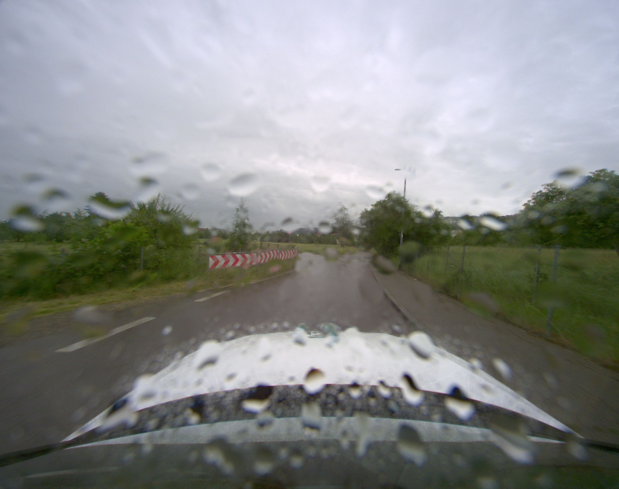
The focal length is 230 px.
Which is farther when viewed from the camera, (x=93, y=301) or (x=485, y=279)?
(x=485, y=279)

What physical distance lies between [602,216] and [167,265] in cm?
1336

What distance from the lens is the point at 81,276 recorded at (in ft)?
22.5

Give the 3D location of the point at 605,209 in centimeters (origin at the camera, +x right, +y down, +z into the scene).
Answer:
(756, -87, 600)

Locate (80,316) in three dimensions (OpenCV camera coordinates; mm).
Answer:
(-5103, 1594, 5063)

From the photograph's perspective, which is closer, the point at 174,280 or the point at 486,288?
the point at 486,288

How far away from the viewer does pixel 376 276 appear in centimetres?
1109

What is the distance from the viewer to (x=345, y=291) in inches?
307

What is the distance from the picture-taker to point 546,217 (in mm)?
6444

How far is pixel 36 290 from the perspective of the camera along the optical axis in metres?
6.24

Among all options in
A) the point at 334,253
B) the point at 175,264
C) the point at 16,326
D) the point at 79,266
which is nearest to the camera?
the point at 16,326

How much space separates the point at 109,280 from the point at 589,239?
14.6 m

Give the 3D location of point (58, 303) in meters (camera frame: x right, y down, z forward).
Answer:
(-6.29, 1.48, 5.71)

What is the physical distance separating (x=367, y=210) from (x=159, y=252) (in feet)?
68.3

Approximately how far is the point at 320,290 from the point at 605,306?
639 centimetres

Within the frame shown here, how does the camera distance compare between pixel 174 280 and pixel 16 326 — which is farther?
pixel 174 280

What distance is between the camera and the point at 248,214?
23676 millimetres

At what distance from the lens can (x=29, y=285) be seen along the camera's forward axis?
6207 mm

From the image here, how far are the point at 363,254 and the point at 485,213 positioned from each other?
33.6m

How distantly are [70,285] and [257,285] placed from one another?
5.28 metres

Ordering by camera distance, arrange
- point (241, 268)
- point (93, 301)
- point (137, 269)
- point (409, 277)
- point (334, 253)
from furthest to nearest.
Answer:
point (334, 253), point (241, 268), point (409, 277), point (137, 269), point (93, 301)

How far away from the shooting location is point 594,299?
15.2 feet

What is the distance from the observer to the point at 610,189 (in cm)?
642
